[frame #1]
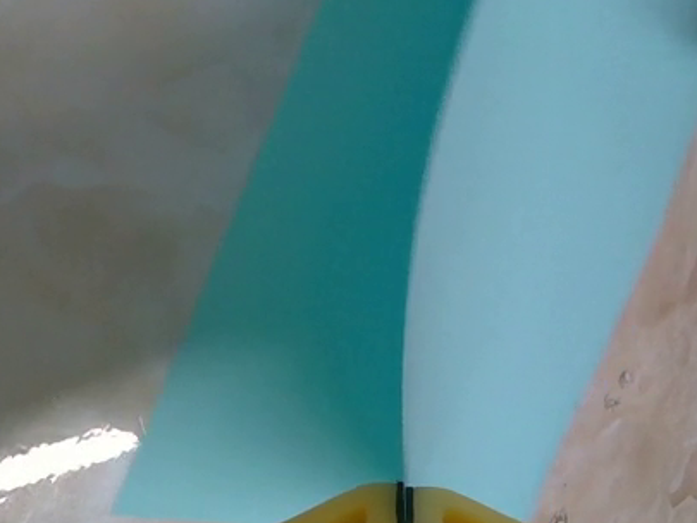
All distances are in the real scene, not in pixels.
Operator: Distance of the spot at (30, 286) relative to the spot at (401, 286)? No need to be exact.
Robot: 76 millimetres.
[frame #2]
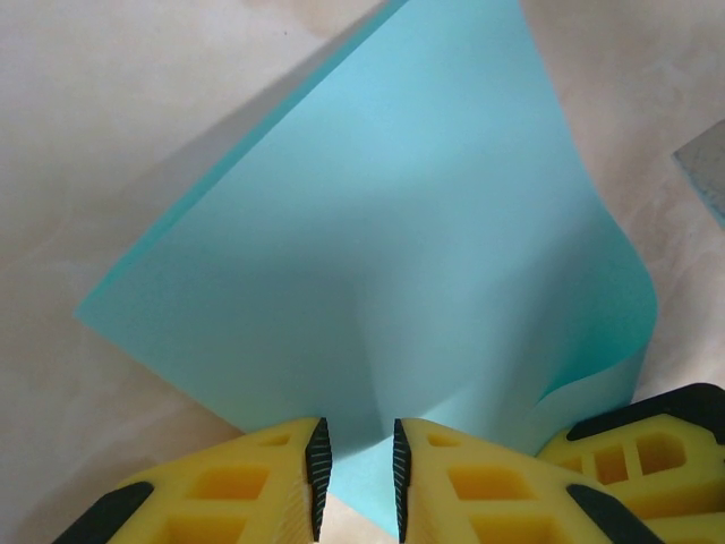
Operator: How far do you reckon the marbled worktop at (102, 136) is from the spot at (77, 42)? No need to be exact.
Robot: 13 millimetres.
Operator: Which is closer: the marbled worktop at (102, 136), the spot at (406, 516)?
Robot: The marbled worktop at (102, 136).
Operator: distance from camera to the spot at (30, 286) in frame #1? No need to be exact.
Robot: 105 millimetres.
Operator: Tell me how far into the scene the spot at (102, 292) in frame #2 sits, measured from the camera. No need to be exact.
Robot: 70 millimetres.
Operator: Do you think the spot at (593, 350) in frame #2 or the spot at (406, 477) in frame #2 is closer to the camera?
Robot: The spot at (406, 477) in frame #2.
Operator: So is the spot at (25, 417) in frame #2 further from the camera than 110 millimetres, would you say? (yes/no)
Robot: No.
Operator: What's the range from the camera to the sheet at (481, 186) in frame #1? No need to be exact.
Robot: 163 millimetres.
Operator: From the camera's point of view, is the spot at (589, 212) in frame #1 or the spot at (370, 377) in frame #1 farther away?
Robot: The spot at (589, 212) in frame #1.
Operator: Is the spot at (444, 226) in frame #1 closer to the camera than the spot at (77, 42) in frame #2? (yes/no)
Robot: No.
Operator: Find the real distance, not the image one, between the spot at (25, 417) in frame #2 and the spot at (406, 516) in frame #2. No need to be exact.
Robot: 69 millimetres.
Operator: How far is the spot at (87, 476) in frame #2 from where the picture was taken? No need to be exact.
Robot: 75 millimetres.
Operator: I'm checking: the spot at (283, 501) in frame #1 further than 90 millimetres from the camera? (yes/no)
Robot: Yes.
